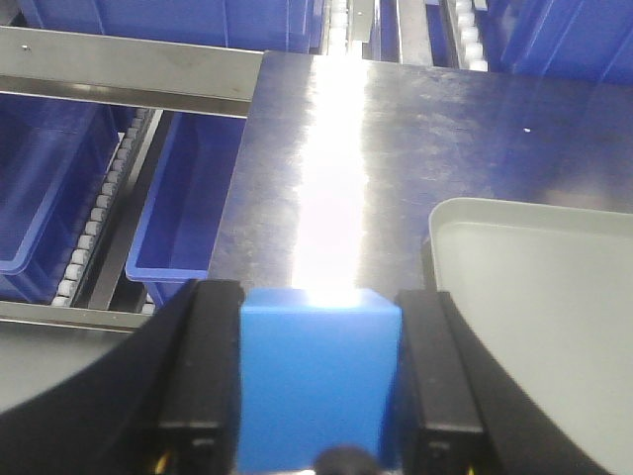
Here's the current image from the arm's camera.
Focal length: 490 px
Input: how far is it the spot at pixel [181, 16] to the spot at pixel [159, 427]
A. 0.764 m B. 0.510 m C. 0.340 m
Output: B. 0.510 m
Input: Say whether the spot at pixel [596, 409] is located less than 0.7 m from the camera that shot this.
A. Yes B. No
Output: A. Yes
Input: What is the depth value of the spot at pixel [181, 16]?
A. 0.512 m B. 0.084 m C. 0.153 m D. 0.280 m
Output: A. 0.512 m
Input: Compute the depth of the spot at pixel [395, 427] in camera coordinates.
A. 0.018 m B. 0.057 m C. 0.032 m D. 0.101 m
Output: D. 0.101 m
